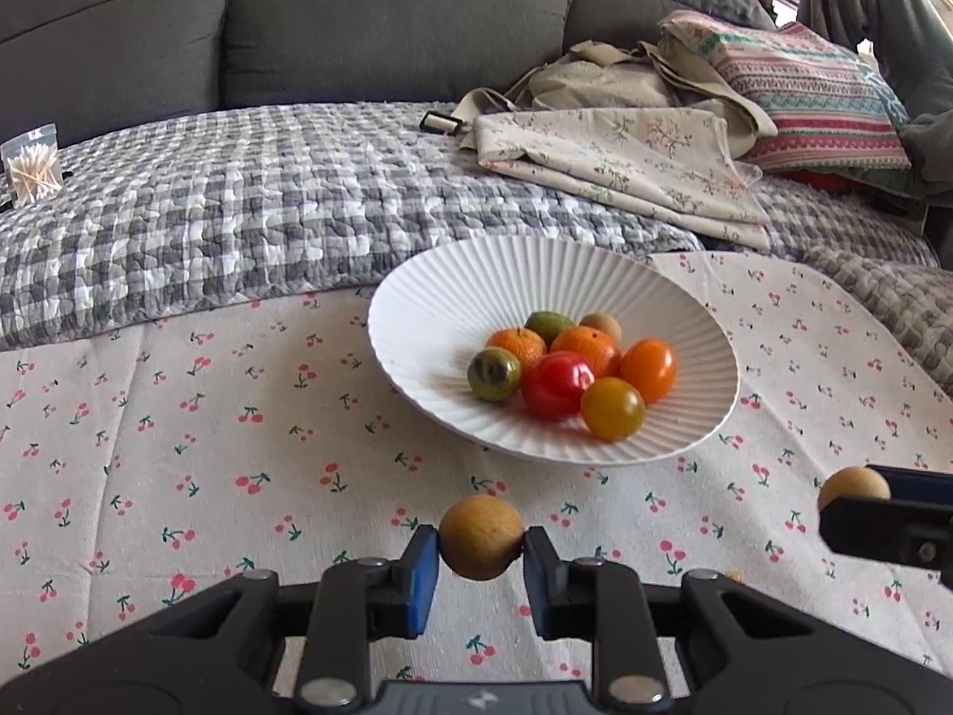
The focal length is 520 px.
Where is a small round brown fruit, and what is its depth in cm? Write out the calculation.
Pixel: (482, 537)
Opposite edges: (449, 567), (511, 506)
Size in pixels = sqrt((511 - 449)^2 + (567 - 506)^2) = 87 px
True size ≈ 2.5 cm
Depth = focal length * true size / size in pixels = 520 * 2.5 / 87 = 14.9 cm
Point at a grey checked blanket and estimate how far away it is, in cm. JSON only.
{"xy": [208, 210], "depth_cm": 33.7}
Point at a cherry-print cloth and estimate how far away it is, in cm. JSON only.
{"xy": [173, 463], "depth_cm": 24.1}
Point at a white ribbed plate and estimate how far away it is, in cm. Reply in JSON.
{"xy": [433, 308], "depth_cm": 31.1}
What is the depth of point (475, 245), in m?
0.351
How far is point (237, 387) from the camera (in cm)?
28.4
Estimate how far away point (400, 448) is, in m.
0.261
